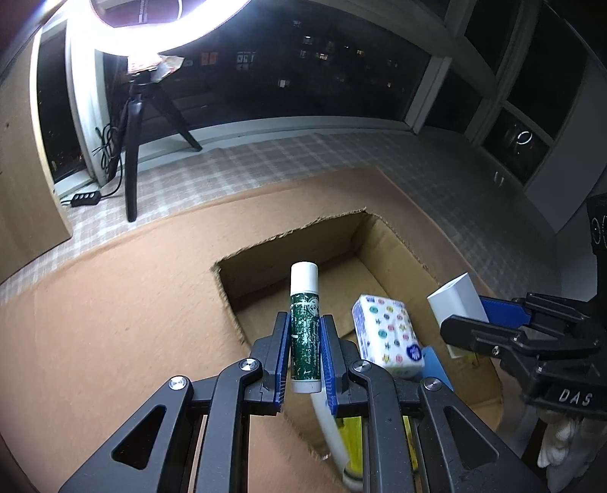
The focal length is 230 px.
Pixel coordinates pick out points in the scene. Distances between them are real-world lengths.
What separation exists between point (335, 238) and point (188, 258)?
16.0 cm

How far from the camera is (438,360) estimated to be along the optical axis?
199 mm

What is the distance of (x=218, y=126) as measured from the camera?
15.14 inches

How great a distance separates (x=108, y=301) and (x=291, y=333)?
0.696 feet

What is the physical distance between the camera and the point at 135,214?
248 millimetres

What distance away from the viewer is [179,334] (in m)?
0.185

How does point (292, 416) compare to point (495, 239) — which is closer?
point (292, 416)

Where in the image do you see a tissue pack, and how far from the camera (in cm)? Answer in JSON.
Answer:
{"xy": [387, 334], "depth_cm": 17.6}

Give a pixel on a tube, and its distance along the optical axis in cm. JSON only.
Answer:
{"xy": [304, 326], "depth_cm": 11.2}

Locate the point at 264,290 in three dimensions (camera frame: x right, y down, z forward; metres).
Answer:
(-0.039, 0.031, 0.221)

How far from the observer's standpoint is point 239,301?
0.687 feet

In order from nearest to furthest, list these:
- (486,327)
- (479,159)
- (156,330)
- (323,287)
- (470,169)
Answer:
(486,327) < (156,330) < (323,287) < (470,169) < (479,159)

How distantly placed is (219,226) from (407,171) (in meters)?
0.421

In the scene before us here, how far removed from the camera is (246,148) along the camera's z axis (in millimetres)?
390

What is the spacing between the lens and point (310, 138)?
454 mm

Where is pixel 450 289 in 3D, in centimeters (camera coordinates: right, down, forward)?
(8.7, 1.9, 12.0)

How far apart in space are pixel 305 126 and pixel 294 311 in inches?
19.23

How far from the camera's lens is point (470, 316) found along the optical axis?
0.382 feet

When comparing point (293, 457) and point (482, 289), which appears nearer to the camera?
point (293, 457)
